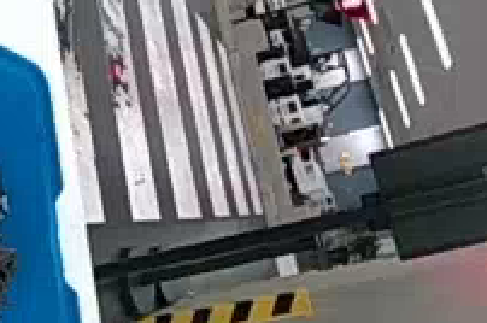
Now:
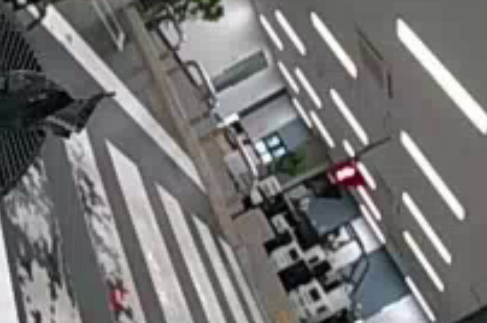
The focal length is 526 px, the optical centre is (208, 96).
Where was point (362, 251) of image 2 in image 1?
[347, 79]
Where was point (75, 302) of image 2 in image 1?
[80, 67]
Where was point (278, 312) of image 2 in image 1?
[256, 114]
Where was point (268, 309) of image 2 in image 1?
[248, 111]
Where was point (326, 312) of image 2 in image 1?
[299, 123]
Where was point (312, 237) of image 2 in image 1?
[303, 56]
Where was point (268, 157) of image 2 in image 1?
out of view
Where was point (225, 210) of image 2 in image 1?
[227, 15]
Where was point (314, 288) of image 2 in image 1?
[293, 101]
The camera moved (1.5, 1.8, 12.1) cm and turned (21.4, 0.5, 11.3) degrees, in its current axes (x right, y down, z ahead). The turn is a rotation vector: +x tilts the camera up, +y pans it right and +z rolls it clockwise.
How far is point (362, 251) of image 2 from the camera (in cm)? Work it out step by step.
Match in image 1: (347, 79)
Lens distortion: small
Corrected for the turn = (347, 79) rotated by (-21.4, -0.5, -11.3) degrees = (363, 252)
Shift in x = 363 - 362 = 1 px, too small to triangulate
Depth ≈ 1038.4 cm
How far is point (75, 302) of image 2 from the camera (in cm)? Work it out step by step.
Match in image 1: (80, 67)
Lens distortion: small
Corrected for the turn = (80, 67) rotated by (-21.4, -0.5, -11.3) degrees = (84, 297)
Shift in x = 84 - 75 = 9 px, too small to triangulate
Depth ≈ 227.7 cm
